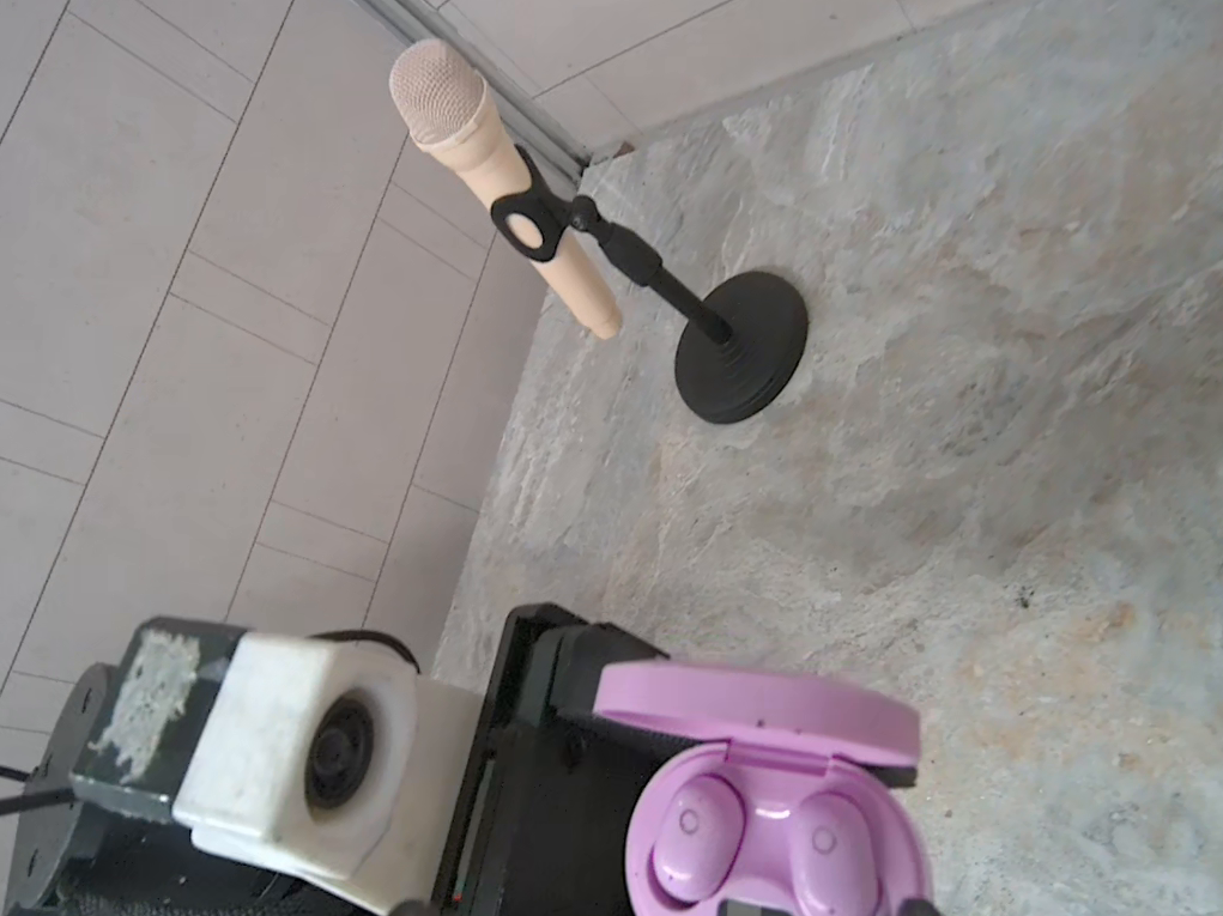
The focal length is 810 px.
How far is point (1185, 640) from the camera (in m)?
0.366
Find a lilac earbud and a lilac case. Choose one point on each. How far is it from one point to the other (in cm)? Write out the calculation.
Lilac earbud: pixel (700, 837), depth ≈ 14.5 cm
Lilac case: pixel (795, 733), depth ≈ 13.3 cm
Gap across the image ≈ 2.6 cm
Depth gap = 14.5 - 13.3 = 1.2 cm
Straight-line distance = sqrt(gap across the image^2 + depth gap^2) = sqrt(2.6^2 + 1.2^2) = 2.9 cm
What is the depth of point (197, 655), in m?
0.140
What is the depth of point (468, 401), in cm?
85.8
